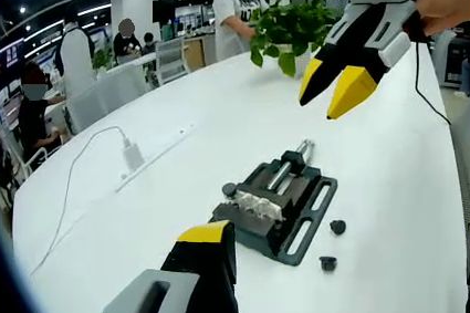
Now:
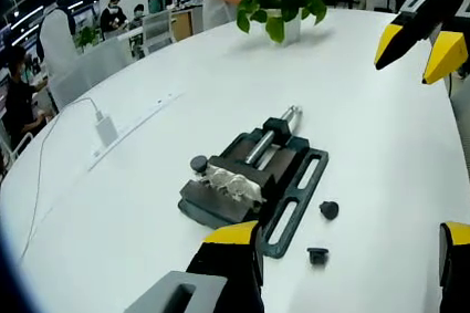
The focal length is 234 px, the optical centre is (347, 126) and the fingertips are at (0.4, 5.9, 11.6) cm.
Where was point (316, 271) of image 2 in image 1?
[327, 276]
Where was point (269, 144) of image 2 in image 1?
[287, 173]
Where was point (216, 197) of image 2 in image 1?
[243, 216]
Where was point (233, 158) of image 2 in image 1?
[257, 185]
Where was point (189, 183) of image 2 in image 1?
[220, 205]
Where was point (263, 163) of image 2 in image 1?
[282, 189]
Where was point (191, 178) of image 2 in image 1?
[222, 201]
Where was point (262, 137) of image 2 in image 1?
[281, 167]
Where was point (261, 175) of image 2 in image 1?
[281, 199]
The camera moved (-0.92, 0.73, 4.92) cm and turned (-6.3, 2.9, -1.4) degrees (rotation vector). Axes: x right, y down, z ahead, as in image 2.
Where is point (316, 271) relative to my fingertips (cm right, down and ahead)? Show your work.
Same point in image 1: (327, 276)
Lens distortion: too large to triangulate
Depth by eye ≈ 17.2 cm
Right of the camera ≈ -2.7 cm
Down from the camera ≈ 12.5 cm
From the fingertips = (right, down, depth) - fingertips = (-2.7, 12.5, 17.2) - (0.4, 5.9, 11.6) = (-3.1, 6.6, 5.6) cm
Is that point where the fingertips would close? no
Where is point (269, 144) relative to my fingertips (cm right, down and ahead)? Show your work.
Same point in image 1: (287, 173)
Lens distortion: small
Without the rotation = (287, 173) rotated by (6.3, -2.9, 1.4) degrees = (274, 146)
Shift in x = 274 - 269 = 5 px, too small to triangulate
Depth by eye ≈ 26.2 cm
Right of the camera ≈ -9.1 cm
Down from the camera ≈ 2.1 cm
From the fingertips = (right, down, depth) - fingertips = (-9.1, 2.1, 26.2) - (0.4, 5.9, 11.6) = (-9.5, -3.8, 14.6) cm
Is that point where the fingertips would close? no
